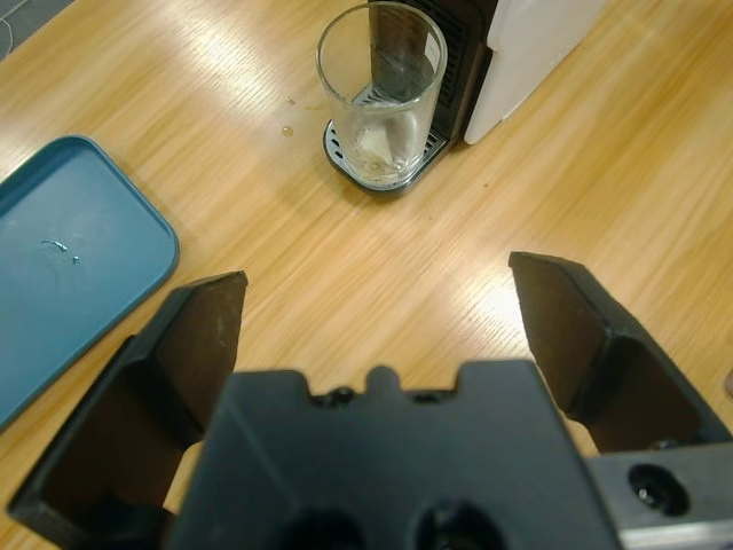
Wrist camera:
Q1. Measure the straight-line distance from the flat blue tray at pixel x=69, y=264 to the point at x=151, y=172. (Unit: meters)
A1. 0.101 m

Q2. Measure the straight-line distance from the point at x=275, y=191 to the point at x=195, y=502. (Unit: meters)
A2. 0.280 m

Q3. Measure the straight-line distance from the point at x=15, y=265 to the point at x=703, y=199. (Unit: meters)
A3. 0.587 m

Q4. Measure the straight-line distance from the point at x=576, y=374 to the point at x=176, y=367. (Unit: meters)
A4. 0.097 m

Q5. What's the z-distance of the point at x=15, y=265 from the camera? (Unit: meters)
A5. 0.277 m

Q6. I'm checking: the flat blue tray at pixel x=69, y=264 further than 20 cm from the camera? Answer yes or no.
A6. yes

